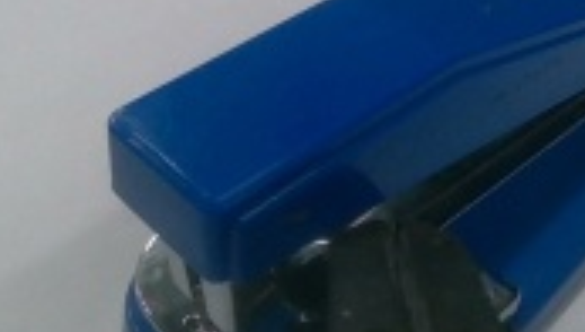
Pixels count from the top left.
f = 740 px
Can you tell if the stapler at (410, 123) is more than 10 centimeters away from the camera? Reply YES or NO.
NO

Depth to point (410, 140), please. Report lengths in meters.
The depth is 0.083 meters.

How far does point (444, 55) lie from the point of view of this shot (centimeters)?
I'd say 8.6 centimeters.

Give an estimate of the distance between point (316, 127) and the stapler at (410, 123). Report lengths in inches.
Approximately 0.5 inches.

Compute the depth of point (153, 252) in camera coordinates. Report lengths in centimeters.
About 12.3 centimeters.

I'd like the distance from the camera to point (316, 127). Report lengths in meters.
Its depth is about 0.088 meters.

